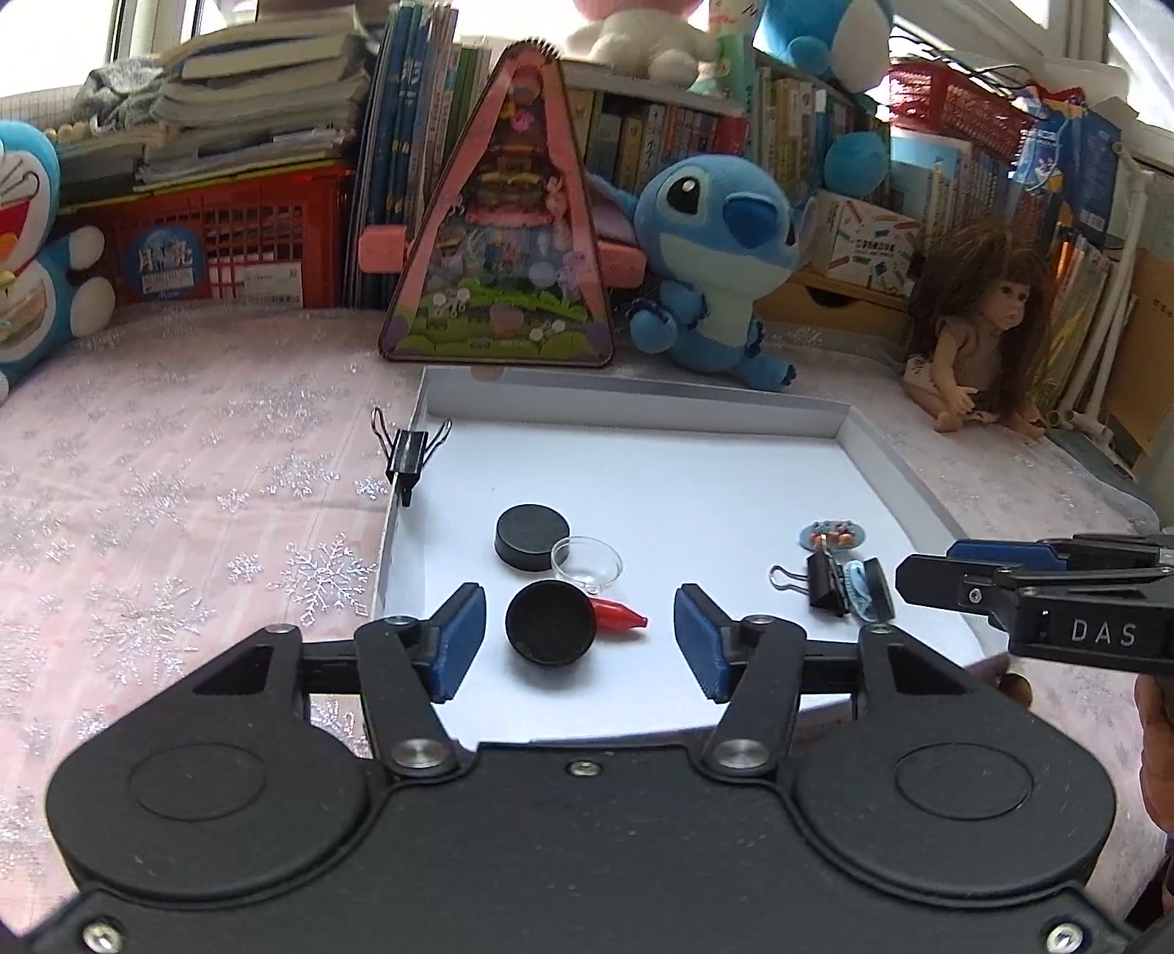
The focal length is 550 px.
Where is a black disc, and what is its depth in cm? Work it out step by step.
Location: (548, 617)
Edge pixels: (505, 626), (594, 619)
Span in pixels = √((594 − 505)² + (626 − 619)²) = 89 px
Actual span ≈ 3.3 cm
Depth = focal length × actual span / span in pixels = 550 × 3.3 / 89 = 20.4 cm
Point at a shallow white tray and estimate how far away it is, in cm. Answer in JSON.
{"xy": [703, 481], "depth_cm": 31.4}
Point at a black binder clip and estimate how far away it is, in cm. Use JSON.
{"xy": [405, 452], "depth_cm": 23.7}
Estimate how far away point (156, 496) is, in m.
0.223
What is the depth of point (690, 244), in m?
0.392
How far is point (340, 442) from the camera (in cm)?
29.0
